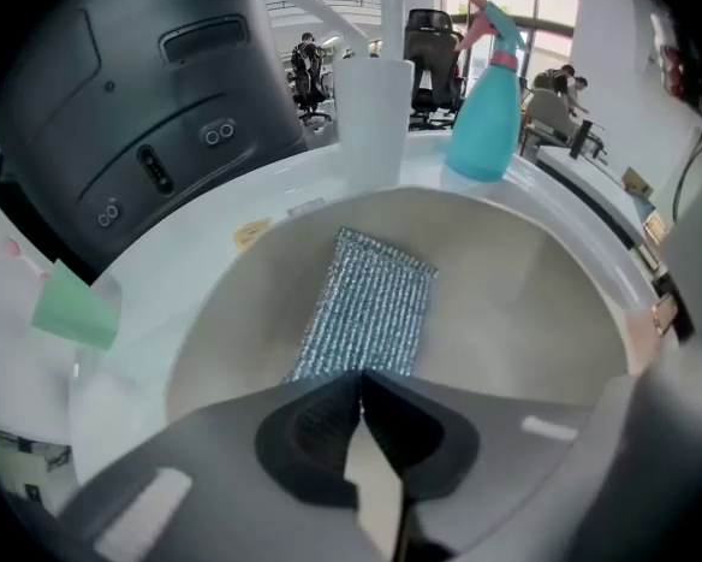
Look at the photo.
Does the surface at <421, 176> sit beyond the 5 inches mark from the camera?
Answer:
yes
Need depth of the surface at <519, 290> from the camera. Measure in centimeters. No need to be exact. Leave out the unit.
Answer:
13
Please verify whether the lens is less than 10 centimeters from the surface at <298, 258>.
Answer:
no
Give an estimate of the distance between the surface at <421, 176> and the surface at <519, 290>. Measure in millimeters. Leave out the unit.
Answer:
158
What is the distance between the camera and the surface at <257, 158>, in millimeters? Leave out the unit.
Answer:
271
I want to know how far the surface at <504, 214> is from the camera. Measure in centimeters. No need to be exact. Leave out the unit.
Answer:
11
